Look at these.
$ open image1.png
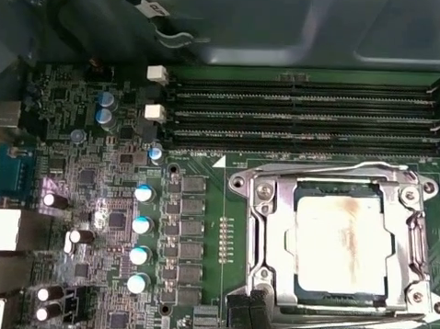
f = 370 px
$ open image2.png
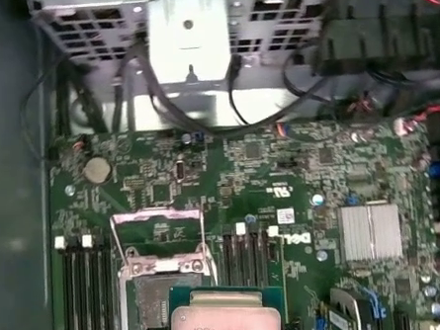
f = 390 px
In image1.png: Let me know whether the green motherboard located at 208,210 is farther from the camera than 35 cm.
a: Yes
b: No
b
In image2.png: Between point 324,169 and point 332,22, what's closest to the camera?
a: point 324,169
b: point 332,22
b
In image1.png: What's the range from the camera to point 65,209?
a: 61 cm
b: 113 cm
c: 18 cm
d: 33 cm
c
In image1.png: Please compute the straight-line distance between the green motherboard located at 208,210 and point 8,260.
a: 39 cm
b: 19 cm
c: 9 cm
c
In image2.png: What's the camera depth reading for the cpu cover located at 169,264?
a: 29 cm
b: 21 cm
a
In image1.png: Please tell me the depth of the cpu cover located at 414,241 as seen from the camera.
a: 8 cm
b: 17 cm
b
